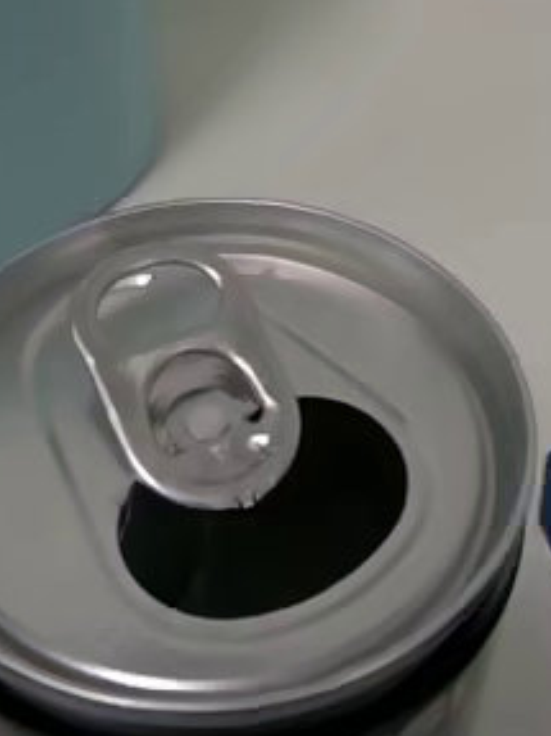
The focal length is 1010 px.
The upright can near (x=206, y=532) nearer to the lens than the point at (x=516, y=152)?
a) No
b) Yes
b) Yes
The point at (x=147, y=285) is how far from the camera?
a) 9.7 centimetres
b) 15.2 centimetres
a) 9.7 centimetres
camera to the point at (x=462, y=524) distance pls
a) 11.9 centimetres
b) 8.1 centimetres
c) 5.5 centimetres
b) 8.1 centimetres
